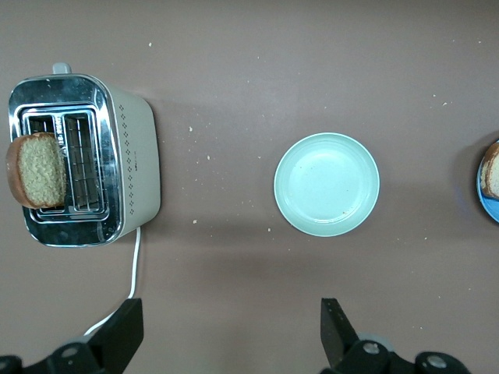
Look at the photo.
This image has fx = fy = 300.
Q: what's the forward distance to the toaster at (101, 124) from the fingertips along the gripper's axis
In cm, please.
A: 26.4
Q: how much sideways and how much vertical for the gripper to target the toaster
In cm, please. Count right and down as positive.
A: (-19.8, -13.1)
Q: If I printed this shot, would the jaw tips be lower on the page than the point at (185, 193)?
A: yes
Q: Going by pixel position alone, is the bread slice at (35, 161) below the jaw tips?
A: no
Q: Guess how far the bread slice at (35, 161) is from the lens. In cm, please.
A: 40.8
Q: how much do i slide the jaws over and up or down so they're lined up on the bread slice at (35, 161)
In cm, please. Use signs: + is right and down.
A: (-28.5, -8.0)
